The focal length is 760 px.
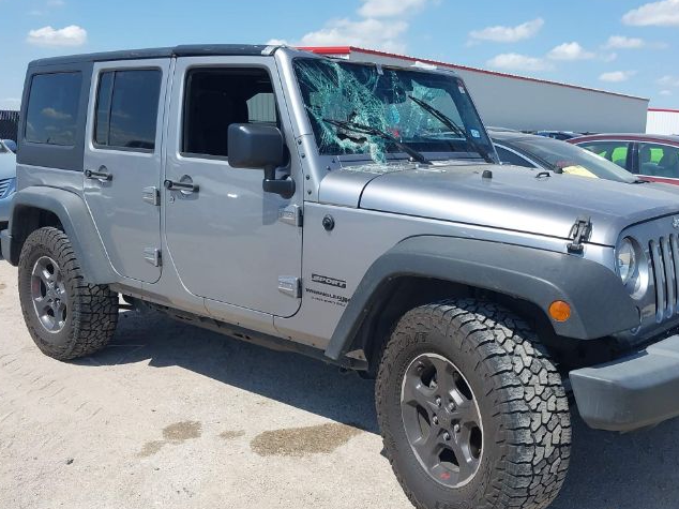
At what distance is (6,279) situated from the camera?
8.00 metres

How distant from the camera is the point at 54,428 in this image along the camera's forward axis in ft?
13.8

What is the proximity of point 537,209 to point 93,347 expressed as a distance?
337 centimetres

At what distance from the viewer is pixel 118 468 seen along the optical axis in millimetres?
3754

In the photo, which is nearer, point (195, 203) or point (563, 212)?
point (563, 212)

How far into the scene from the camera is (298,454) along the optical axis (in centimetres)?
389

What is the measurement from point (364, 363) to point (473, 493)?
88 centimetres

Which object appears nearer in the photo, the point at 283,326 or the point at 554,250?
the point at 554,250

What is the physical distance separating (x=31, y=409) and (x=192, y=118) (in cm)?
192

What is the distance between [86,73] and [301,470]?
9.89 feet

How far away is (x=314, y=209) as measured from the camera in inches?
142

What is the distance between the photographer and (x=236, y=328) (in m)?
4.30

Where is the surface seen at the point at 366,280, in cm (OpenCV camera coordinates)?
(12, 11, 327)

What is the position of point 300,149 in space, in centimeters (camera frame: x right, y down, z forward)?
(-19, -51, 366)

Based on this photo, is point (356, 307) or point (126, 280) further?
point (126, 280)

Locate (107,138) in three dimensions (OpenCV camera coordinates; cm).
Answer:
(-145, -72, 481)

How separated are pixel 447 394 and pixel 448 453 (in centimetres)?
31

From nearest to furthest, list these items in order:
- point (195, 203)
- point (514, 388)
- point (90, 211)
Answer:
point (514, 388), point (195, 203), point (90, 211)

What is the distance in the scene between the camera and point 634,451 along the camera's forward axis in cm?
391

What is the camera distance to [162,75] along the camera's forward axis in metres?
4.44

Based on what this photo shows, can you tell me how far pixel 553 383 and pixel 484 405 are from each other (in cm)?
27

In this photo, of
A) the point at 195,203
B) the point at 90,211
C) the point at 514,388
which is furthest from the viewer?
the point at 90,211

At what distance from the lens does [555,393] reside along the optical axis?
9.32 ft
